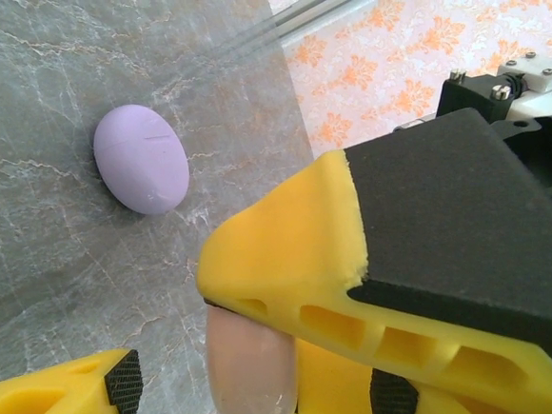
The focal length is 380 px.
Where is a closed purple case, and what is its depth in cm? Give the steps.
Pixel: (140, 157)
Endpoints: (115, 108), (166, 210)
Apparent size = √((166 - 115)² + (210 - 108)²) = 114 px
Actual size ≈ 4.8 cm
Distance = focal length × actual size / apparent size = 380 × 4.8 / 114 = 16.0 cm
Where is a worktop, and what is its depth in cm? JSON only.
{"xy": [29, 258], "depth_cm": 11.9}
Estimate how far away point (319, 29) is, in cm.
61.3
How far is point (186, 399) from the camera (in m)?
0.17
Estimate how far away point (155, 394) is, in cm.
15.0
